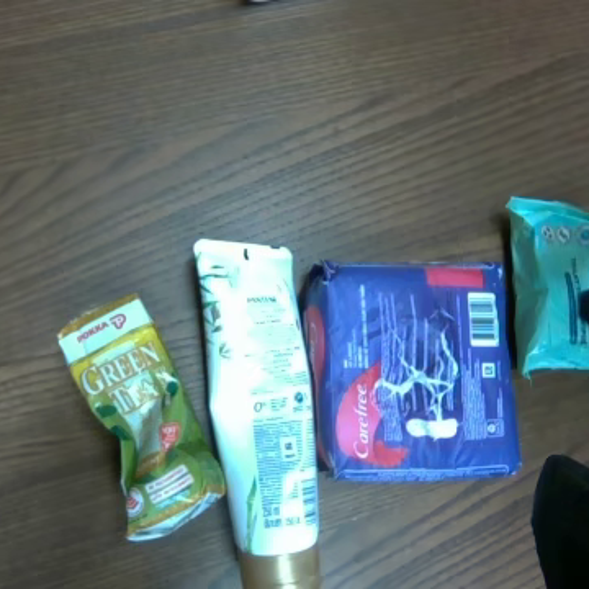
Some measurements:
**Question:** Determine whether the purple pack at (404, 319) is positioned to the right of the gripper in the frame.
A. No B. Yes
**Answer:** B

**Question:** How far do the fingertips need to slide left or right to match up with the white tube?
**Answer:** right: 0.7 cm

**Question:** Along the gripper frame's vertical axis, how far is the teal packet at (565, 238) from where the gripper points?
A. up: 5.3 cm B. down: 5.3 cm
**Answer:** B

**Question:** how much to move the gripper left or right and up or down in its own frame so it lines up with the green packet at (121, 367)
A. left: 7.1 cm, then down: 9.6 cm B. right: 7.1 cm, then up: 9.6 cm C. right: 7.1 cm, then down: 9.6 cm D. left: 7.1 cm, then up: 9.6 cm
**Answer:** A

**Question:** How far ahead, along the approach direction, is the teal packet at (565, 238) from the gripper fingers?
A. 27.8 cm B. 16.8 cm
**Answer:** A

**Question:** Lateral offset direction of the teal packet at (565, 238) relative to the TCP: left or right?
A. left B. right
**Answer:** B

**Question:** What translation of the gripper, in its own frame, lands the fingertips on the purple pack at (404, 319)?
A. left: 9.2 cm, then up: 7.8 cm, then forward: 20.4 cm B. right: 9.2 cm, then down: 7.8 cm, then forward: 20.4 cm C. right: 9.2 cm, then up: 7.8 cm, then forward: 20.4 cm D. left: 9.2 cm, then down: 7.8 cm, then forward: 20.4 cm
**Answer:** B

